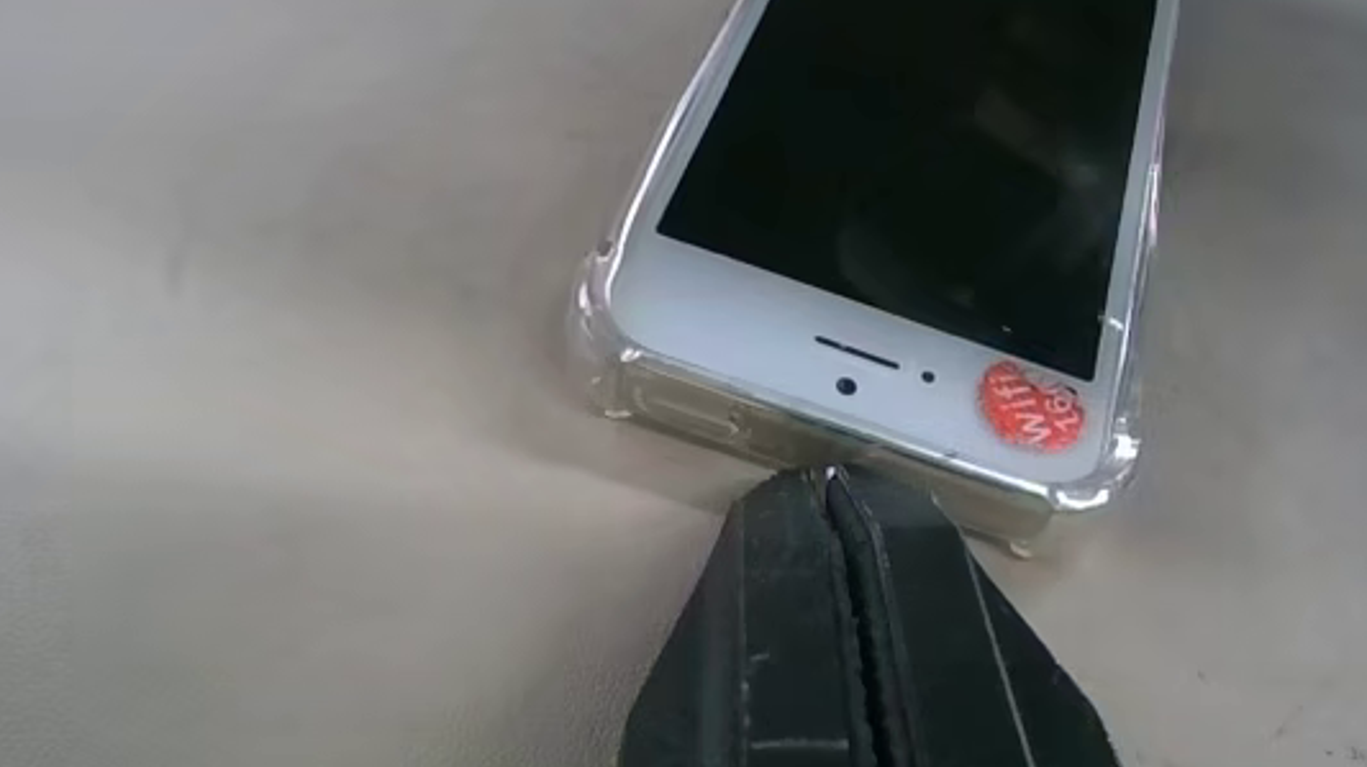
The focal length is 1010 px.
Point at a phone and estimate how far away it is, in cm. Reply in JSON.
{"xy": [878, 247], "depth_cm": 11.3}
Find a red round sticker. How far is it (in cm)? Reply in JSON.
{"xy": [1032, 409], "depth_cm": 10.4}
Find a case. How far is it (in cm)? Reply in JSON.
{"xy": [634, 383], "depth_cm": 10.2}
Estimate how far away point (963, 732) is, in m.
0.060
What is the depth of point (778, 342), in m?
0.104
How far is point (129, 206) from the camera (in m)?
0.109
